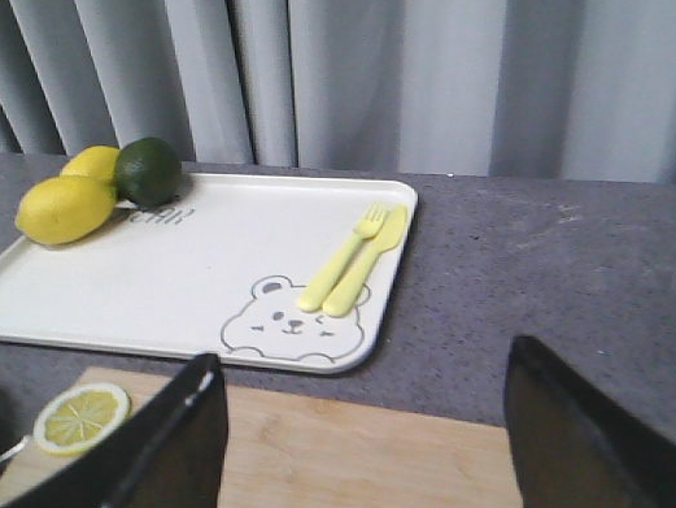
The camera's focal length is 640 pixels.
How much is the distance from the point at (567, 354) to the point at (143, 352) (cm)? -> Estimated: 31.3 cm.
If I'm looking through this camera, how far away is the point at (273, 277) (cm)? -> The point at (273, 277) sits about 56.2 cm away.
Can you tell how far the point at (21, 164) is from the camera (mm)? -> 798 mm.
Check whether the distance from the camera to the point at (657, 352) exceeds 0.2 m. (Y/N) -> Y
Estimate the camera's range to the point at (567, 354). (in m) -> Approximately 0.460 m.
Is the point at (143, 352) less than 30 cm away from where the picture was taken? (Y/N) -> N
